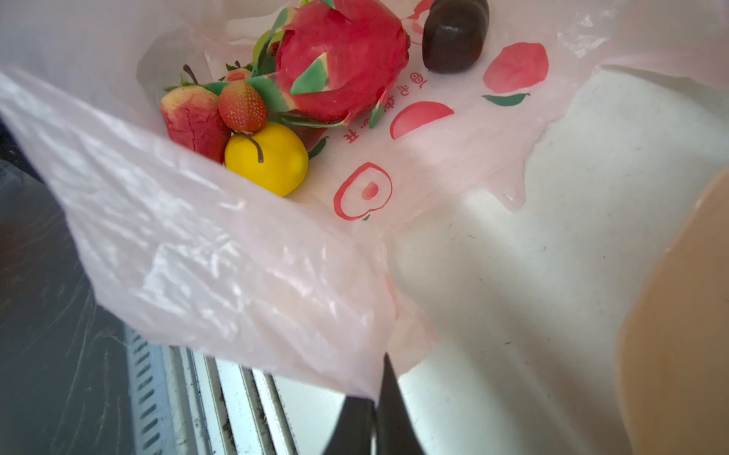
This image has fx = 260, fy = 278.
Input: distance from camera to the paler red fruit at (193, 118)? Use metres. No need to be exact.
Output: 0.20m.
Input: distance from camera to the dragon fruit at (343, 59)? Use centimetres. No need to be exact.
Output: 19cm.
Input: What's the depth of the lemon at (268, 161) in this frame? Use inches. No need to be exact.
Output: 8in.
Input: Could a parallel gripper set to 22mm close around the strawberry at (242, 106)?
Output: No.
